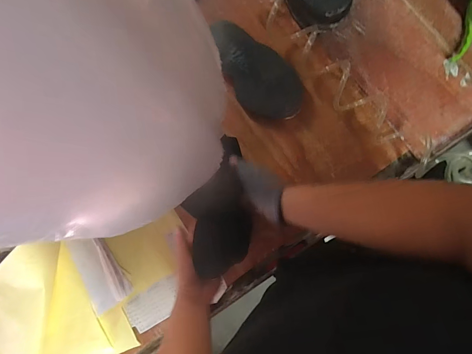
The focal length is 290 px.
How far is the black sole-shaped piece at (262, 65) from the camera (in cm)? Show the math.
Edge pixels: (230, 21), (282, 119)
Actual size ≈ 19.1 cm
Apparent size = √((282 - 230)² + (119 - 21)²) = 111 px
Depth = focal length × actual size / apparent size = 290 × 19.1 / 111 = 49.9 cm
